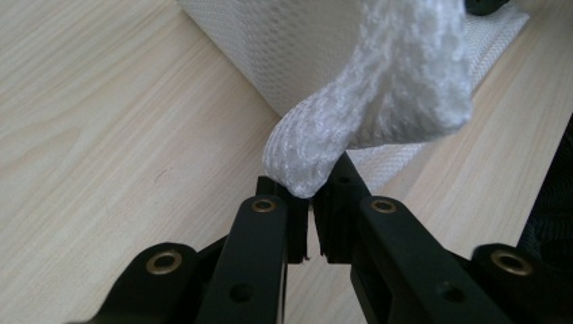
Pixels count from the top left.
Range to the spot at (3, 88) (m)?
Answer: The camera is 0.18 m from the spot at (3, 88).
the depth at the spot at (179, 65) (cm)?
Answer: Close to 19 cm.
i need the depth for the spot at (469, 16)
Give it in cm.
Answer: Roughly 21 cm from the viewpoint.
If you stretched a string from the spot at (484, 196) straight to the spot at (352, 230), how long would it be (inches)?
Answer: Around 5 in.
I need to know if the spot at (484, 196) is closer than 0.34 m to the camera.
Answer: Yes
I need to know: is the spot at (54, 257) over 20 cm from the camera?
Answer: No
